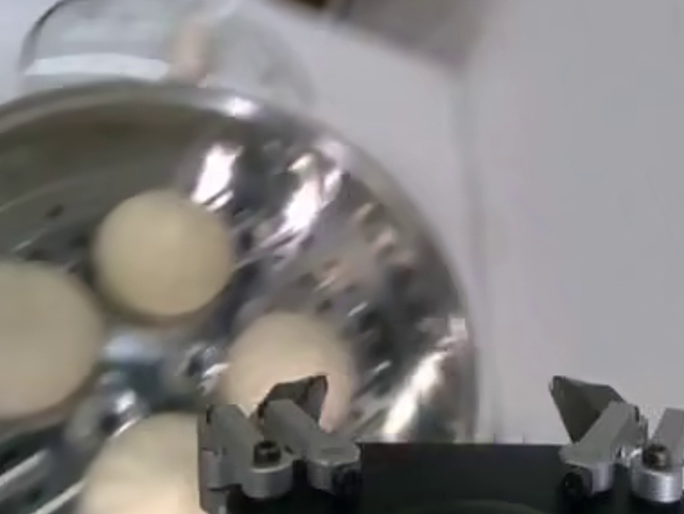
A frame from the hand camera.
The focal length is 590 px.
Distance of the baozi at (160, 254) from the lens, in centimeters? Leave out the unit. 33.7
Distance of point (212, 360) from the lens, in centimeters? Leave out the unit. 35.9
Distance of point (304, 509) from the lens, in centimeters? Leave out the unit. 14.1
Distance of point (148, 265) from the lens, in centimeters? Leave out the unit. 33.6
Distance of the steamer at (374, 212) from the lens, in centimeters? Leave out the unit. 38.2
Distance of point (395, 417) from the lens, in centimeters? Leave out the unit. 34.3
